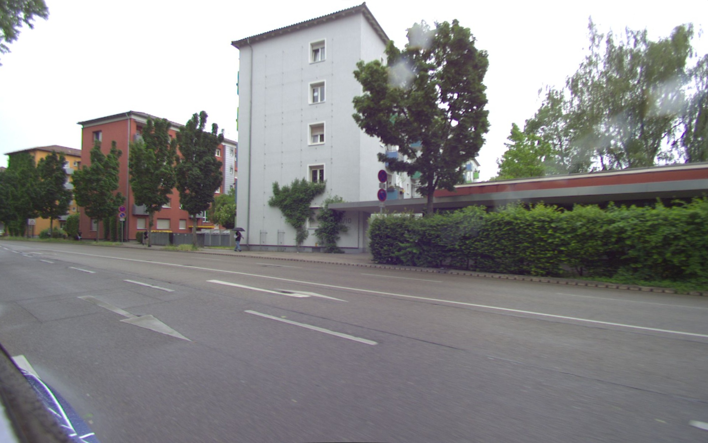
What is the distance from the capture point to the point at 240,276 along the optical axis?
1136 cm

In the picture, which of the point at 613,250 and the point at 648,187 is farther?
the point at 648,187

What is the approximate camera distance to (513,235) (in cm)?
1251

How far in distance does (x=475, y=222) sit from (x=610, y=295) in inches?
207

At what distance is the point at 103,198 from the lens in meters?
39.1

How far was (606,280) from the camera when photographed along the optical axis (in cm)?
1085

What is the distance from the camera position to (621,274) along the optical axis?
10.9m

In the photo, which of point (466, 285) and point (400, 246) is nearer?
point (466, 285)

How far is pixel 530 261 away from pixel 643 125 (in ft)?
85.7

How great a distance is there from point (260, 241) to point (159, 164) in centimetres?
1427

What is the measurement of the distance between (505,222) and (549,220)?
1359 mm

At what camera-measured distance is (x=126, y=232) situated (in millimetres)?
44088

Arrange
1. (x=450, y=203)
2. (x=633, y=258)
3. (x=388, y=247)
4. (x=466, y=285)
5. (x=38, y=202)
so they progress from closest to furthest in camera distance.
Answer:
(x=466, y=285), (x=633, y=258), (x=388, y=247), (x=450, y=203), (x=38, y=202)

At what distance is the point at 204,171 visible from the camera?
2680 centimetres

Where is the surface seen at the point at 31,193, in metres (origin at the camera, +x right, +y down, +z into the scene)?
(-41.04, -3.33, 47.59)

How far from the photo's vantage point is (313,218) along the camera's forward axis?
25020 millimetres

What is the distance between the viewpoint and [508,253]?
41.5ft

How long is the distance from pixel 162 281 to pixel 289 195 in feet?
50.8

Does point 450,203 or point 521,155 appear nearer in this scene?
point 450,203

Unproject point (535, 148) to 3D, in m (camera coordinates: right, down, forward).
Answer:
(16.07, -6.01, 31.64)

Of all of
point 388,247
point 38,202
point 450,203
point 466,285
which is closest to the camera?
point 466,285

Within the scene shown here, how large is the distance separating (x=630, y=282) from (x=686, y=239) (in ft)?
5.53

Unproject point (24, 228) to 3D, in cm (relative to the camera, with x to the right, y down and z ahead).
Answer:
(-4820, 119, 5476)
